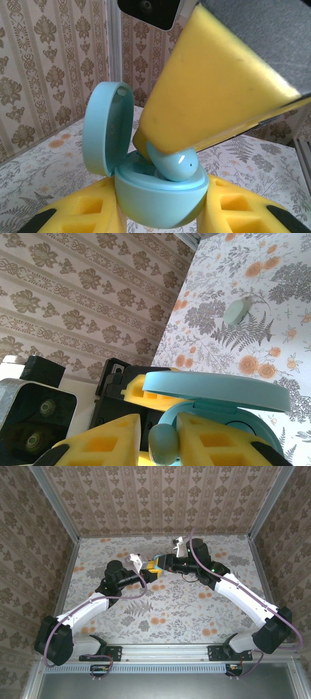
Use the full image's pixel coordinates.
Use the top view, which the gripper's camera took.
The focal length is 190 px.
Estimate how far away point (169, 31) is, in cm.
67.8
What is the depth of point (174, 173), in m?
0.063
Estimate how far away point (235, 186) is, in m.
0.075
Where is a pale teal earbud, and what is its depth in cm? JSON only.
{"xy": [172, 165], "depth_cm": 6.2}
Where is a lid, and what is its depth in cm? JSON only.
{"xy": [104, 128], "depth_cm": 6.1}
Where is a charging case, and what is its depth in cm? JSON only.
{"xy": [160, 196], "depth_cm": 6.1}
